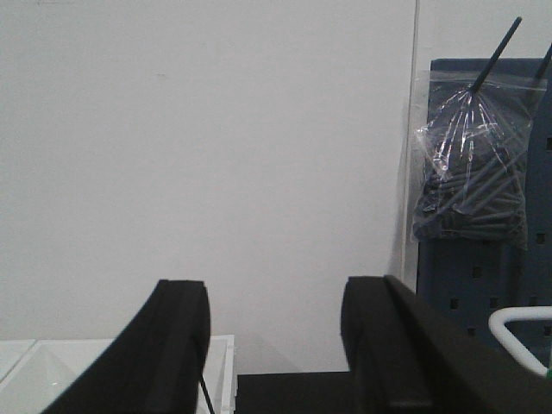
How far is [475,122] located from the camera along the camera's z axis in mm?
667

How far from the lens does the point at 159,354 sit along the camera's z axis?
82 mm

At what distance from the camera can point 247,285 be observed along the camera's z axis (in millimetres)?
758

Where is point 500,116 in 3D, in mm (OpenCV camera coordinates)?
(338, -126, 669)

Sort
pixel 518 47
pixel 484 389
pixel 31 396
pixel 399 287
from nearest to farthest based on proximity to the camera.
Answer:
pixel 484 389 < pixel 399 287 < pixel 31 396 < pixel 518 47

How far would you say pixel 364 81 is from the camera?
2.296 ft

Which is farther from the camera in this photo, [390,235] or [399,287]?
[390,235]

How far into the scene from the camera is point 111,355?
81 millimetres

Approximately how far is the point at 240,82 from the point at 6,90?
365mm

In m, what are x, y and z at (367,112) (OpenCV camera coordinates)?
(0.143, -0.141, 0.710)

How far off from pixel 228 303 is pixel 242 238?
0.122 meters

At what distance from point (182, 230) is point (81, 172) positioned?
188 millimetres

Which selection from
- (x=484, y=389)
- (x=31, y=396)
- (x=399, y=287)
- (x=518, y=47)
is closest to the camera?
(x=484, y=389)

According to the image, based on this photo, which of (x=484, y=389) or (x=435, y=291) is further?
(x=435, y=291)

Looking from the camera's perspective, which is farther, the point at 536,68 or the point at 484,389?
the point at 536,68

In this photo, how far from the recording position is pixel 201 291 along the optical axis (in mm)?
109

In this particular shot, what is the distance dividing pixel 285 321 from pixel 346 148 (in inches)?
12.84

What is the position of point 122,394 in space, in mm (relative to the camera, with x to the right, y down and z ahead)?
(-26, 32, 70)

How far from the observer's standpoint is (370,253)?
758 mm

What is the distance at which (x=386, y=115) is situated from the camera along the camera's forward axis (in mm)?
713

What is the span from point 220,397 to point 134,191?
1.146 feet

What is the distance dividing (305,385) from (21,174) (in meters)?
0.597

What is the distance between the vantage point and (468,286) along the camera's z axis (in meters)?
0.746
